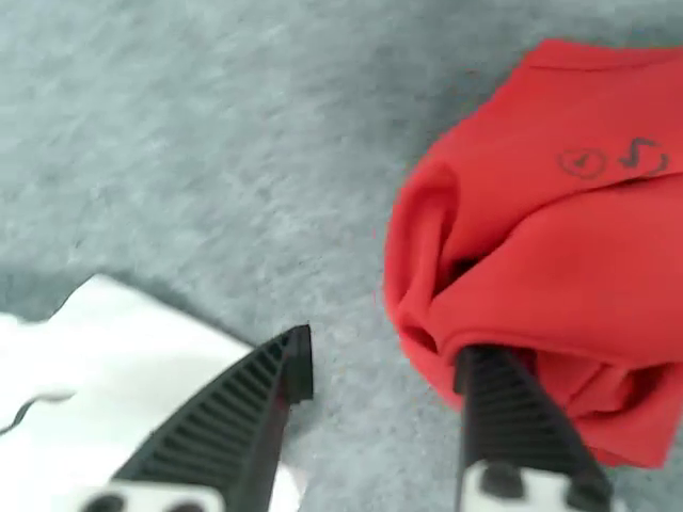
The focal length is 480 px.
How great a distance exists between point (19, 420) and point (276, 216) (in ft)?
0.47

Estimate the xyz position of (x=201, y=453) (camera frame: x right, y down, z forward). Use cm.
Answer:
(-2.5, 3.5, 8.5)

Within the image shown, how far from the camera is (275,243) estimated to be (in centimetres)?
24.3

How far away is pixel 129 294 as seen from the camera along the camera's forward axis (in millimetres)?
242

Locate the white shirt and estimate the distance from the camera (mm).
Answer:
(84, 396), 217 mm

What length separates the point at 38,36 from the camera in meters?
0.24

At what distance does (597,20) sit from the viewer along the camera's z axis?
0.21 metres

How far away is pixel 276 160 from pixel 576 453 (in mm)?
189

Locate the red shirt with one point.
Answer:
[555, 235]

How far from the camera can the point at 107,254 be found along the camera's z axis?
0.25 metres

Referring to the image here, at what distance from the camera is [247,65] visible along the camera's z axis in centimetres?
23.4

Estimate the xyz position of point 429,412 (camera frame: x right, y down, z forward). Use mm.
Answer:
(45, 79, 246)

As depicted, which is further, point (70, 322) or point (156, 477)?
point (70, 322)

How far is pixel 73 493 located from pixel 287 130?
0.626 feet

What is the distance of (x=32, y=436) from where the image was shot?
201 mm

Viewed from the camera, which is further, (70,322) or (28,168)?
(28,168)

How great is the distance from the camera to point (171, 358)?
0.24 meters

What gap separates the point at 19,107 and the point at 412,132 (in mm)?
202

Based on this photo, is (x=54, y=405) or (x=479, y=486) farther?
(x=54, y=405)
